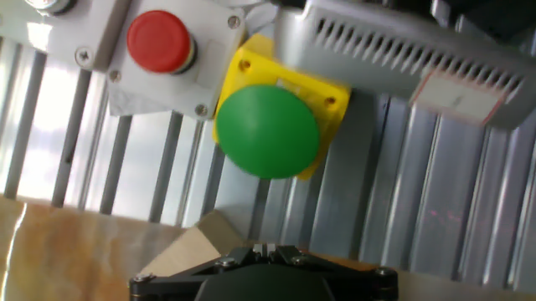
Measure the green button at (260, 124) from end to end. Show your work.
Physical size ≈ 5.8 cm
Opposite edges: (231, 95), (304, 168)
Size in pixels = √((304 - 231)² + (168 - 95)²) = 103 px
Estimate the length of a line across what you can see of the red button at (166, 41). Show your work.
Physical size ≈ 3.4 cm
Opposite edges: (127, 41), (191, 41)
Size in pixels = 191 - 127 = 64 px
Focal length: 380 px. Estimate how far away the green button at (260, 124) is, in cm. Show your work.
Depth = focal length · physical size / size in pixels = 380 · 5.8 / 103 = 21.4 cm
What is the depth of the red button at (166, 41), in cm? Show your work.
Depth = focal length · physical size / size in pixels = 380 · 3.4 / 64 = 20.2 cm
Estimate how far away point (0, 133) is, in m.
0.31
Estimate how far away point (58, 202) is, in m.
0.30
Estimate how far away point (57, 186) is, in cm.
30.6
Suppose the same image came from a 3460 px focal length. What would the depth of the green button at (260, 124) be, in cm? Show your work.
Depth = focal length · physical size / size in pixels = 3460 · 5.8 / 103 = 194.8 cm
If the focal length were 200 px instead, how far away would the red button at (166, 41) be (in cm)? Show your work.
Depth = focal length · physical size / size in pixels = 200 · 3.4 / 64 = 10.6 cm
